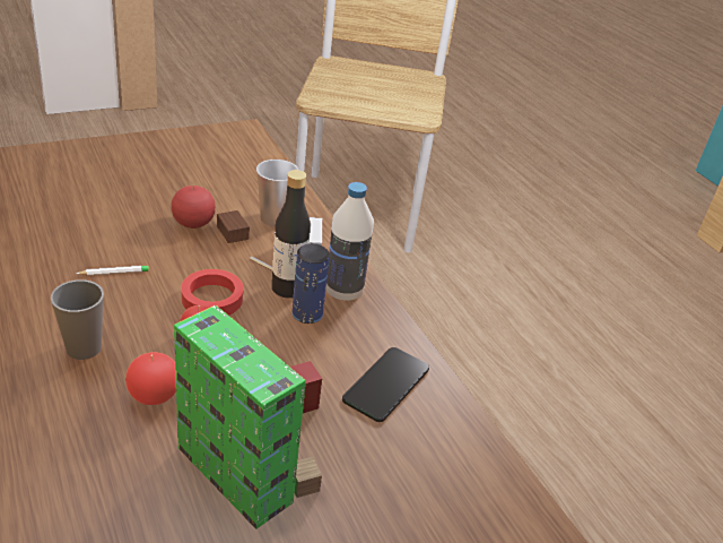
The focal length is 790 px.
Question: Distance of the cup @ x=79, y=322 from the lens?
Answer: 1.15m

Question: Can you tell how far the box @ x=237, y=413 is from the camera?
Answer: 0.92m

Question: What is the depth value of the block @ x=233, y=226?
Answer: 1.49m

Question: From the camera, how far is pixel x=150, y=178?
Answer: 1.65m

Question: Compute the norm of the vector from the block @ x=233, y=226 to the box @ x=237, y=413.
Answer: 0.62m

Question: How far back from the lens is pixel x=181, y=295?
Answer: 1.34m

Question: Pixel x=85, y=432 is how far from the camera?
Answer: 1.10m

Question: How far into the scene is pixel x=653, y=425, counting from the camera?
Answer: 2.10m

